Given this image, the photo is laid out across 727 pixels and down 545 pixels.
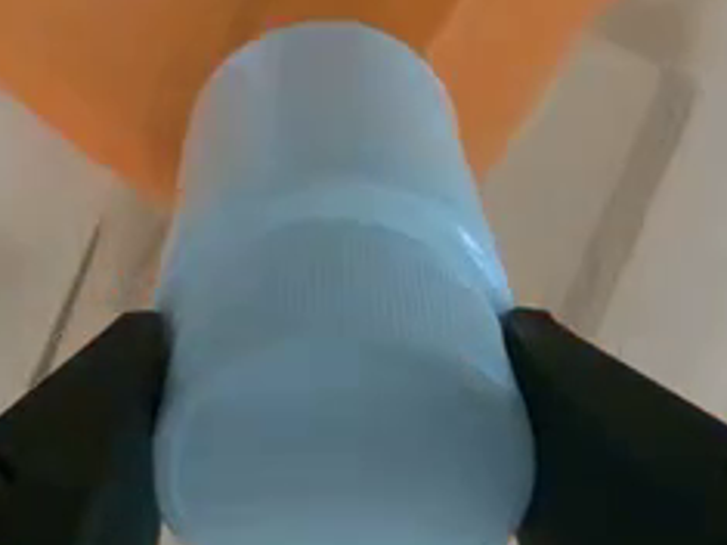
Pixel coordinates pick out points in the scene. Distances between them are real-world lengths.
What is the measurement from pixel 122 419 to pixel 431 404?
0.03m

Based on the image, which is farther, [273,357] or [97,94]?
[97,94]

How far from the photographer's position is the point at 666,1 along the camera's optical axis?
0.27 meters

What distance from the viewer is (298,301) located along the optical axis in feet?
0.30

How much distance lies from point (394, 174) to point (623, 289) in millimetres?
180

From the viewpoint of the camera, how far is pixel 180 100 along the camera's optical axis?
9.52 inches

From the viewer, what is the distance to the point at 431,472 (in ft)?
0.31

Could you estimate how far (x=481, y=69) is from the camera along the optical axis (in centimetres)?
26.0

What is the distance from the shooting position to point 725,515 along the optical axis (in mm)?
69

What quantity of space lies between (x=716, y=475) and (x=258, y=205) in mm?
51

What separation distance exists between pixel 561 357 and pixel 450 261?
0.047 ft

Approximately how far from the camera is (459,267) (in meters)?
0.10

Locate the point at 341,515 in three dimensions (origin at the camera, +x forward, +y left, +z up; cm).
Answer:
(9.5, 0.2, -2.2)

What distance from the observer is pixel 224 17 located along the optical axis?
0.793ft

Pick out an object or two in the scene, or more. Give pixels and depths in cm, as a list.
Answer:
- pill bottle (338, 342): 8.9 cm

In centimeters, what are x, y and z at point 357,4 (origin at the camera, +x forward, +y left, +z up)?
(25.0, 0.2, 6.7)
